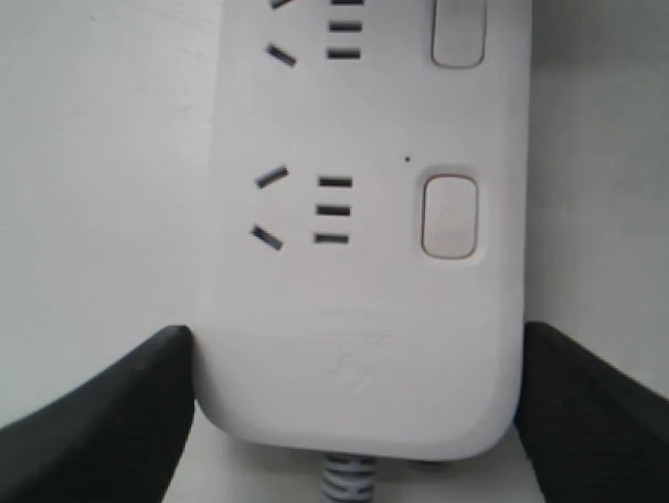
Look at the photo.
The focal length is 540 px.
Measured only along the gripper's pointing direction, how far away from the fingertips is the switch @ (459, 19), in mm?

Roughly 28 millimeters

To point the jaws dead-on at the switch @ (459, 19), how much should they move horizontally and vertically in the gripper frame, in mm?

Right 22 millimeters; up 75 millimeters

